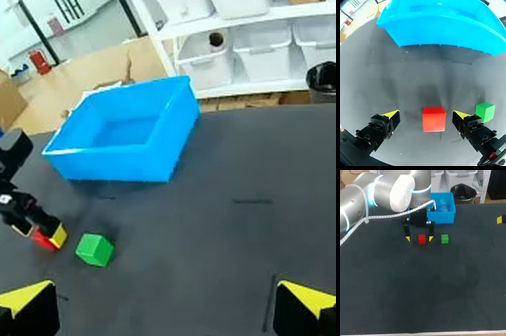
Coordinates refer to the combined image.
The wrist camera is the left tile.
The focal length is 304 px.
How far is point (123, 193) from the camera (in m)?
0.439
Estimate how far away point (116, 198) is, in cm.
43.8
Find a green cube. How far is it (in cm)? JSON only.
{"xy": [93, 252], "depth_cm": 34.4}
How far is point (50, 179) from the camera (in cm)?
54.2
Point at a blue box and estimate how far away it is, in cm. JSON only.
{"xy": [126, 132], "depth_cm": 54.6}
